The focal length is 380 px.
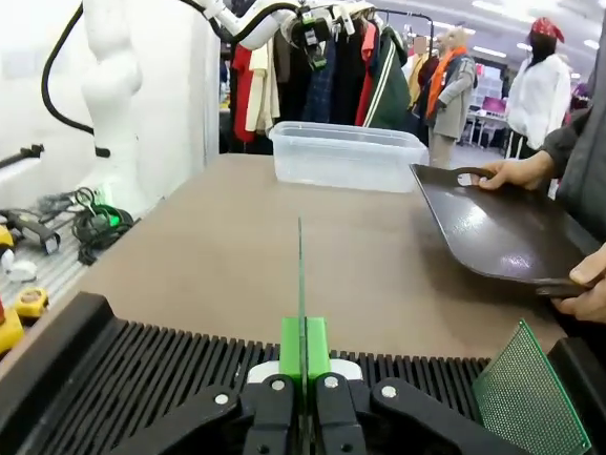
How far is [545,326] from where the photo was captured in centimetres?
37.9

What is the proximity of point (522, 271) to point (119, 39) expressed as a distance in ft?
3.020

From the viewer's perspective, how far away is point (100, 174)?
0.840 meters

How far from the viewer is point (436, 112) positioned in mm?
3070

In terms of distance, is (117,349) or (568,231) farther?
(568,231)

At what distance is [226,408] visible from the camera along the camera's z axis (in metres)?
0.103

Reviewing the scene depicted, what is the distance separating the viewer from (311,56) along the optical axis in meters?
0.778

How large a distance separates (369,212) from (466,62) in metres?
2.852

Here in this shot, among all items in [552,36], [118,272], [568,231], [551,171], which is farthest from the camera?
[552,36]

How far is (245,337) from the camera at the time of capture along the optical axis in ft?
1.117

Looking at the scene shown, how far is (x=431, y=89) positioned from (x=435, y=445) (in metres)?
3.467

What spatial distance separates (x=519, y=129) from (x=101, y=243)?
2257 millimetres

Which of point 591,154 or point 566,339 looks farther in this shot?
point 591,154

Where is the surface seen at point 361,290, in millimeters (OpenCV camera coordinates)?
(69, 74, 437)

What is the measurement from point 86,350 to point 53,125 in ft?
5.233

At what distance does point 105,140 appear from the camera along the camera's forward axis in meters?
0.814

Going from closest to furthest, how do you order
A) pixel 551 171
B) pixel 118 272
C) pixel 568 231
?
pixel 118 272 < pixel 568 231 < pixel 551 171

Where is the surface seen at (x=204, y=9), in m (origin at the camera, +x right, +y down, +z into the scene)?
(-0.249, -0.554, 0.832)

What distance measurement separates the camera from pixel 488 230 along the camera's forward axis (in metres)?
0.499

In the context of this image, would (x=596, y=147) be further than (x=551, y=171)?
No

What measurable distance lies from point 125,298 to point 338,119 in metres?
1.696

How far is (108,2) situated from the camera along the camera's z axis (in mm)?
686

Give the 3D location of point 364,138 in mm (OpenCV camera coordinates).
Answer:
(154, -221, 913)
